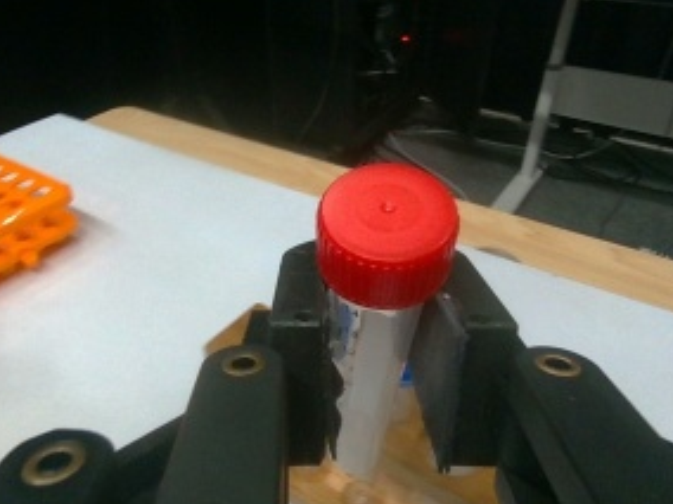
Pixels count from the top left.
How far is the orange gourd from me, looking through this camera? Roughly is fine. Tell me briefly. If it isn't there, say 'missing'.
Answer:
missing
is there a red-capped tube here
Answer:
Yep.
